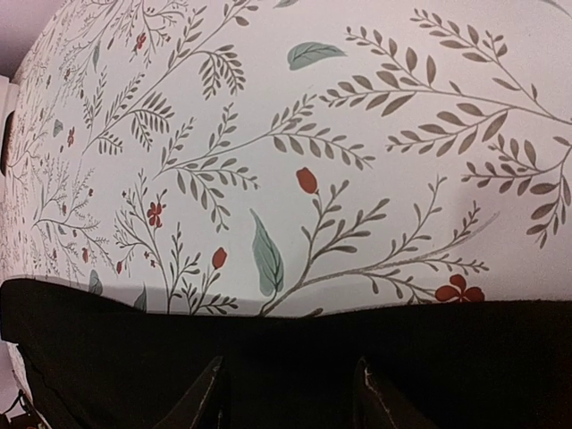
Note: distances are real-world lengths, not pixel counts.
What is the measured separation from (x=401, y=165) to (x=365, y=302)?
0.149 ft

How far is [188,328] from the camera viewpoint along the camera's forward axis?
12.7cm

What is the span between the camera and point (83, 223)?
0.188m

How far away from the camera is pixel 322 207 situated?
102mm

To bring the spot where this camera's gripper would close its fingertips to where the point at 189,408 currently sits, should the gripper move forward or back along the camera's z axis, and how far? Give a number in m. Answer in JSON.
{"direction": "back", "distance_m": 0.031}

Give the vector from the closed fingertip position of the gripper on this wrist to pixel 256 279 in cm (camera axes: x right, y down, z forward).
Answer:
(-1.3, -2.7, 2.2)

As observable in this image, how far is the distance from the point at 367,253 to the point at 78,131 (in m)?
0.230

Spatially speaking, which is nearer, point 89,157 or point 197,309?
point 197,309

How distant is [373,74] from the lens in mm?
93

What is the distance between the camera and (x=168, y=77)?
0.141m

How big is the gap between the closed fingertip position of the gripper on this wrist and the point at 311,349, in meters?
0.010

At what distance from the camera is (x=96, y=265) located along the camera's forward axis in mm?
179

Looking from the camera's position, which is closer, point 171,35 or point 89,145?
point 171,35

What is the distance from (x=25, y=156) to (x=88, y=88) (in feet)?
0.691

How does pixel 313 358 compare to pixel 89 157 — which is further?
pixel 89 157

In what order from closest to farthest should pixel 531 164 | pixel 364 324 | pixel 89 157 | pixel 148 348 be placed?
pixel 531 164 → pixel 364 324 → pixel 148 348 → pixel 89 157

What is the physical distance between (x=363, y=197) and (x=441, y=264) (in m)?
0.033

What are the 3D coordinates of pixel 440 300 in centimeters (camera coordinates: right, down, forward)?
(4.7, 2.7, 8.4)

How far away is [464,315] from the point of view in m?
0.077

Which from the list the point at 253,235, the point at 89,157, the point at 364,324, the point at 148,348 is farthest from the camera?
the point at 89,157

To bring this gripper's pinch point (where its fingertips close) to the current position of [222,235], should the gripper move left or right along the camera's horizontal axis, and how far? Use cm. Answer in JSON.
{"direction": "left", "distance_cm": 2.8}

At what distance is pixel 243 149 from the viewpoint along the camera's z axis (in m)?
0.118

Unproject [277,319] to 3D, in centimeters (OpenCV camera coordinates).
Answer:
(-0.4, 4.0, 11.0)

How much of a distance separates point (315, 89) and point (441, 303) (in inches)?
3.29

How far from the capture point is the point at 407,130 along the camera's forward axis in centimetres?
8.8

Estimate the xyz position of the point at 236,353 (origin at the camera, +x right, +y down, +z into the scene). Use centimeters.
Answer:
(-2.1, 5.7, 11.4)

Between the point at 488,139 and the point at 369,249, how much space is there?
0.052 meters
